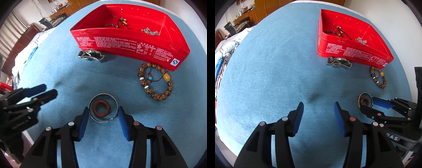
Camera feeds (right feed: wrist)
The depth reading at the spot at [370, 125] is 6.3 cm.
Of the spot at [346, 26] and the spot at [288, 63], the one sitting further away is the spot at [346, 26].
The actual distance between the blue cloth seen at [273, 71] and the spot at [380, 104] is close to 25.3 cm.
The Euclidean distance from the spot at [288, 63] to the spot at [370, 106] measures 21.6 cm.
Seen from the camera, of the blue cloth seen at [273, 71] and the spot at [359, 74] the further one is the spot at [359, 74].
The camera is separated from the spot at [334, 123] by 13.4 cm.
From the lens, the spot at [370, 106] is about 15.6 cm away.
